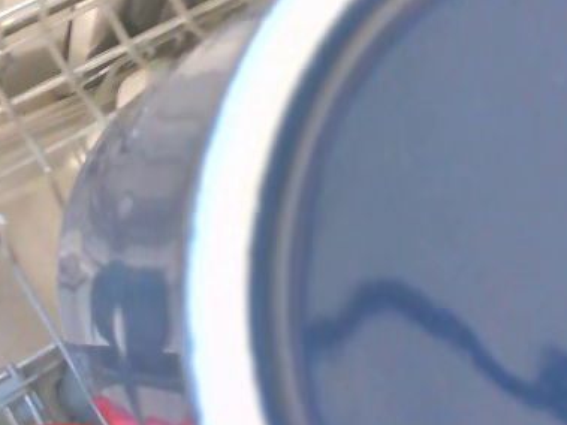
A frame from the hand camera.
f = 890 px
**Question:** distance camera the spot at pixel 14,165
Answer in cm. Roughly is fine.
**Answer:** 71 cm

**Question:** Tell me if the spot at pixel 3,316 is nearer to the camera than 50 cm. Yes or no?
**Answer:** no

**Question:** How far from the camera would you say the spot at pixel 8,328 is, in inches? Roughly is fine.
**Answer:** 27 in

